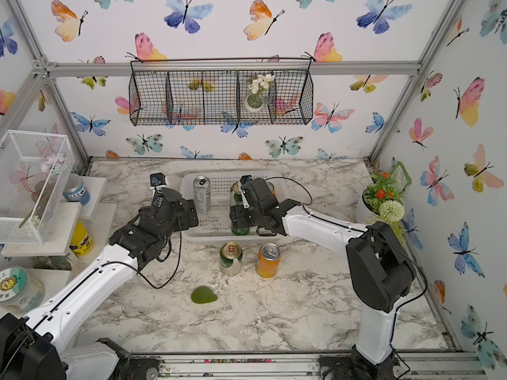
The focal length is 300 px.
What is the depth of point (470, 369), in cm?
76.8
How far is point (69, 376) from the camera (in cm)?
48.0
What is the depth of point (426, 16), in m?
0.856
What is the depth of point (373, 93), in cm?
104.8
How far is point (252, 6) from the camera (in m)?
0.846
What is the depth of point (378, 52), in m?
0.924
